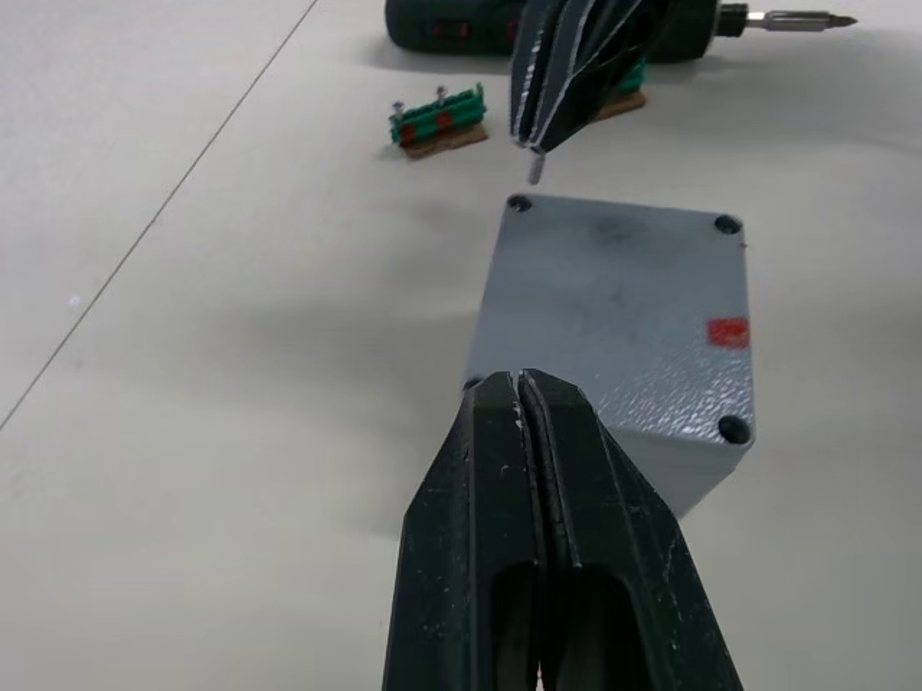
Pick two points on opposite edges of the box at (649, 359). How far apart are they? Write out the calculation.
Physical span ~ 6.5 cm
Opposite edges: (472, 341), (752, 370)
Span in the image = sqrt((752 - 472)**2 + (370 - 341)**2) = 281 px
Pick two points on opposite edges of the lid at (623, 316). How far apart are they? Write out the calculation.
Physical span ~ 6.4 cm
Opposite edges: (485, 297), (748, 334)
Span in the image = sqrt((748 - 485)**2 + (334 - 297)**2) = 266 px
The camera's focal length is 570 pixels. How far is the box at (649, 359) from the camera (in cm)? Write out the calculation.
Depth = focal length * physical span / span in the image = 570 * 6.5 / 281 = 13.2 cm
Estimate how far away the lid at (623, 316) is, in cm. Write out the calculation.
Depth = focal length * physical span / span in the image = 570 * 6.4 / 266 = 13.7 cm
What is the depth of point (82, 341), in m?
0.23
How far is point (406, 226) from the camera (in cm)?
24.4
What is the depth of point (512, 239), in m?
0.15
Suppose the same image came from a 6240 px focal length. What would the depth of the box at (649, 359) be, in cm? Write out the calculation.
Depth = focal length * physical span / span in the image = 6240 * 6.5 / 281 = 144.3 cm
